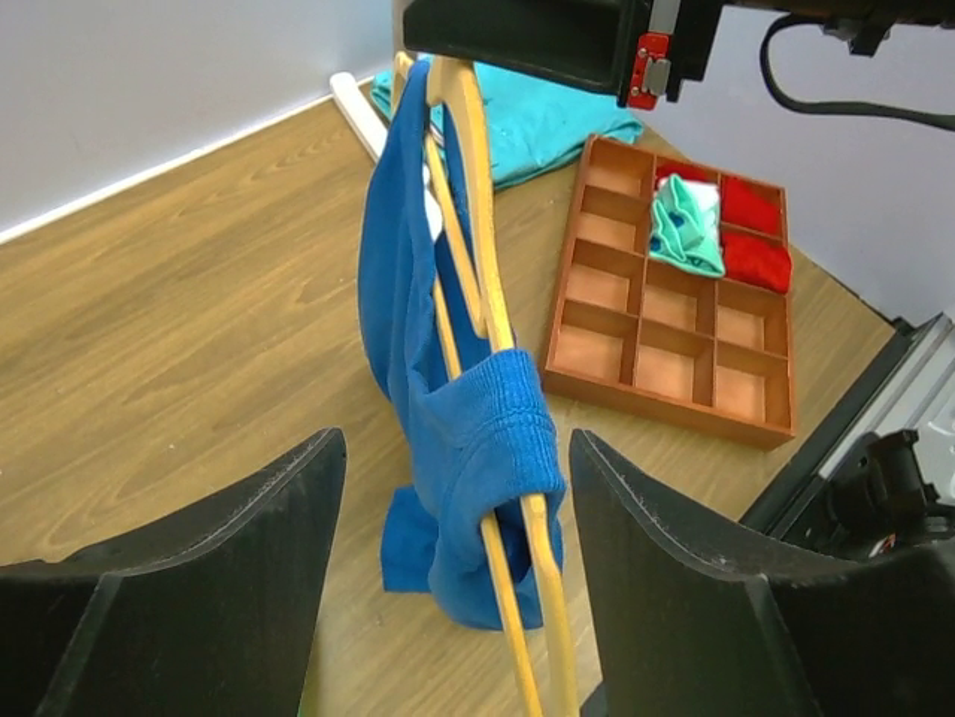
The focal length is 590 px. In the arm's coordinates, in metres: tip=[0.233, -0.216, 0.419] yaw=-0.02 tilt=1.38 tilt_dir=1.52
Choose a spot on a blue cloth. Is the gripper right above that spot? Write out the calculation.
Blue cloth: at (479, 429)
Spot straight below the gripper: (406, 614)
Gap right in the picture ≈ 0.011 m
Gap up in the picture ≈ 0.017 m
Picture right, in the arm's axes = (cos(yaw), sin(yaw)) = (cos(-0.02), sin(-0.02)) = (1.000, -0.020)
Picture up, in the arm's axes = (-sin(yaw), cos(yaw)) = (0.020, 1.000)
Move = gap right × picture right + gap up × picture up = 0.011 × (1.000, -0.020) + 0.017 × (0.020, 1.000) = (0.011, 0.017) m
Target = tip + move = (0.233, -0.216) + (0.011, 0.017) = (0.244, -0.199) m
Distance to move = √(0.011² + 0.017²) = 0.02025 m
Lined up (within 0.02 m)? 0.02025 ≥ 0.02, so no
